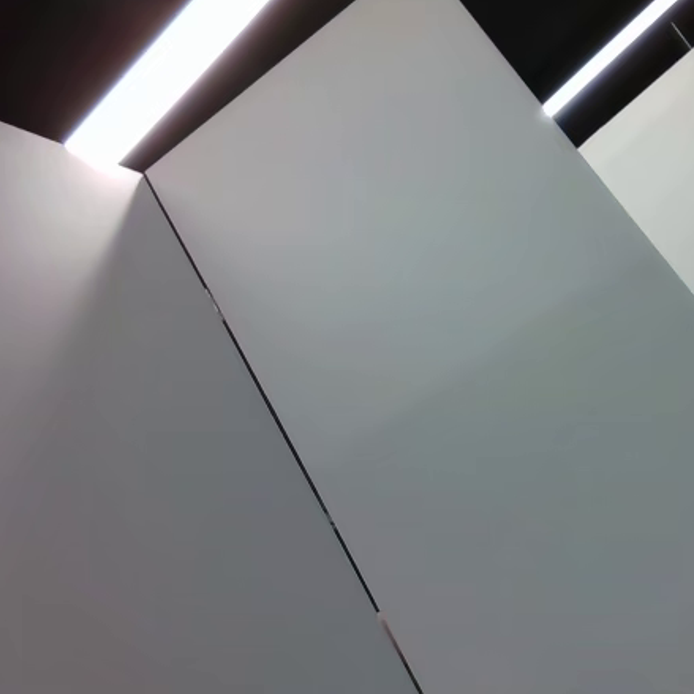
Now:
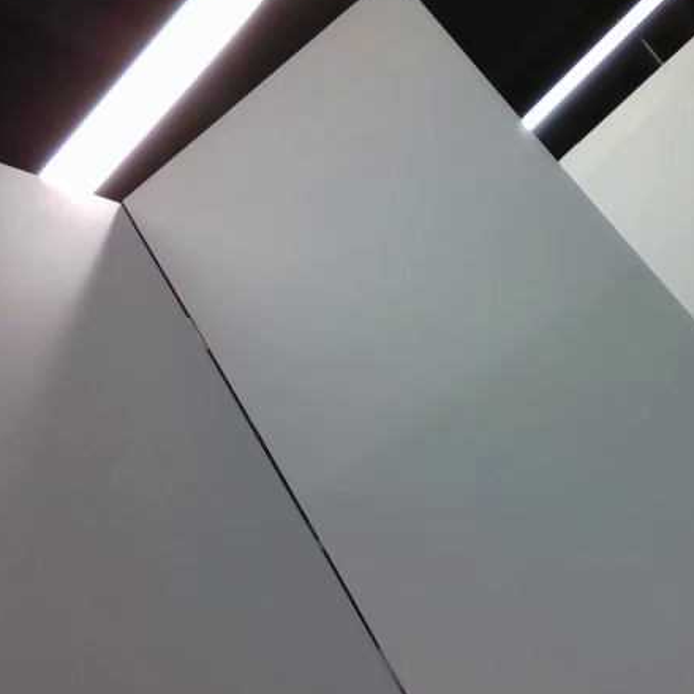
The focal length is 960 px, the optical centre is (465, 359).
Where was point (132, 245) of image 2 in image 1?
[152, 217]
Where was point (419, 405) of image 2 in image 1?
[430, 383]
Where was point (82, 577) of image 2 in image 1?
[95, 539]
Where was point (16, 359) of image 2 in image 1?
[37, 324]
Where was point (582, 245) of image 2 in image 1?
[596, 230]
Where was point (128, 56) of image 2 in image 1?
[156, 26]
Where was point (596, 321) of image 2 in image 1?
[607, 306]
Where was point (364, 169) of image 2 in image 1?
[383, 148]
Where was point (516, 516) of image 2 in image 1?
[521, 495]
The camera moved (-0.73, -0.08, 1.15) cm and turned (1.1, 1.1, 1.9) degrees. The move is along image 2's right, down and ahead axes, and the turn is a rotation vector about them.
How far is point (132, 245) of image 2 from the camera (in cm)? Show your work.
Same point in image 1: (152, 217)
Lens distortion: small
Without the rotation = (152, 217) rotated by (-1.1, -1.1, -1.9) degrees = (128, 246)
Shift in x = 128 − 132 = -4 px, too small to triangulate
Depth by eye ≈ 108.9 cm
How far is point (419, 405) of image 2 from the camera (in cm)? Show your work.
Same point in image 1: (430, 383)
Lens distortion: small
Without the rotation = (430, 383) rotated by (-1.1, -1.1, -1.9) degrees = (413, 403)
Shift in x = 413 − 419 = -6 px, too small to triangulate
Depth by eye ≈ 97.8 cm
